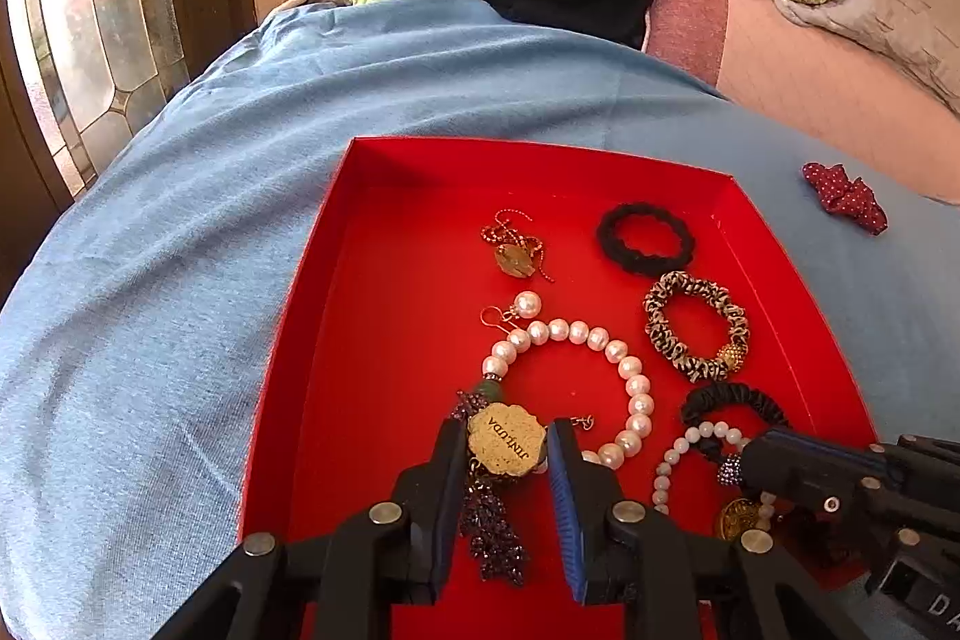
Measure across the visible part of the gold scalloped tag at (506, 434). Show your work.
Actual size ≈ 2.3 cm
Endpoints: (502, 475), (509, 405)
Size in pixels = √((509 - 502)² + (475 - 405)²) = 70 px
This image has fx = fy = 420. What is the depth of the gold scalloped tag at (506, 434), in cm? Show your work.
Distance from the camera = focal length × actual size / size in pixels = 420 × 2.3 / 70 = 13.8 cm
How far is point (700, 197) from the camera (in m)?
0.246
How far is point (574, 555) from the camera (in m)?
0.074
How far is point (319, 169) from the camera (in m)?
0.221
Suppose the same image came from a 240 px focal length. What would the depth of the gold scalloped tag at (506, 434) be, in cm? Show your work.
Distance from the camera = focal length × actual size / size in pixels = 240 × 2.3 / 70 = 7.9 cm
